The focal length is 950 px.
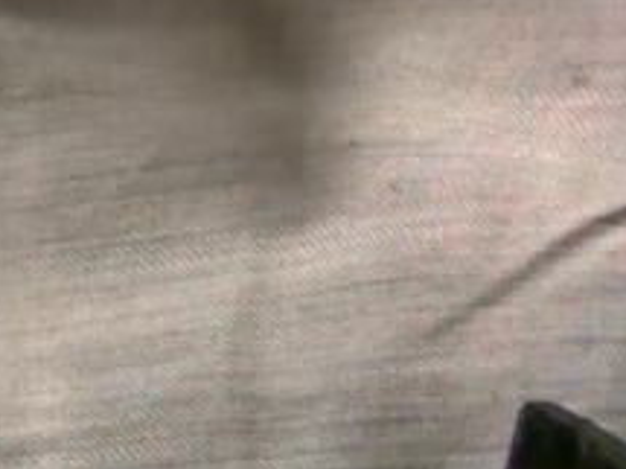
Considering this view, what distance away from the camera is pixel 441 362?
0.415 feet

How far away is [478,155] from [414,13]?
20mm

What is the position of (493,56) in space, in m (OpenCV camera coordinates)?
(0.020, -0.021, 0.115)

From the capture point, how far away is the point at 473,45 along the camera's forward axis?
114 mm

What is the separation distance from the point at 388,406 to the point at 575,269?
29 mm

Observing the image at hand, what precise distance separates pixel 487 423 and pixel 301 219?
0.038 meters

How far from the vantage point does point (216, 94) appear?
0.340 feet

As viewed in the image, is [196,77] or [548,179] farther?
[548,179]

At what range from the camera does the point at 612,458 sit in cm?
9.0

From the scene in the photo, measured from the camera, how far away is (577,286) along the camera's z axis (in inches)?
5.16

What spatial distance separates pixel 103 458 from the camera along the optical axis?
11.2cm

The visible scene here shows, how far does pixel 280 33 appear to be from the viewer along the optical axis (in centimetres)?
10.4

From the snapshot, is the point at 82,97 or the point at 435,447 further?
the point at 435,447

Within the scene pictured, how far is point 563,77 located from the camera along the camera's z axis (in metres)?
0.120

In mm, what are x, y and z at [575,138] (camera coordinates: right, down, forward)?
(30, -12, 124)

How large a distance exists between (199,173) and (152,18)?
0.060 ft

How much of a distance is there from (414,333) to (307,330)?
1.4cm

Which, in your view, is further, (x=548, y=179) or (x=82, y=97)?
(x=548, y=179)

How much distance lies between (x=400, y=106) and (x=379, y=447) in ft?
0.140

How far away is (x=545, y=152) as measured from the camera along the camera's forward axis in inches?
4.86

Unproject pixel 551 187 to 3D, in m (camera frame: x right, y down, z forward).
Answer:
(0.028, -0.006, 0.125)
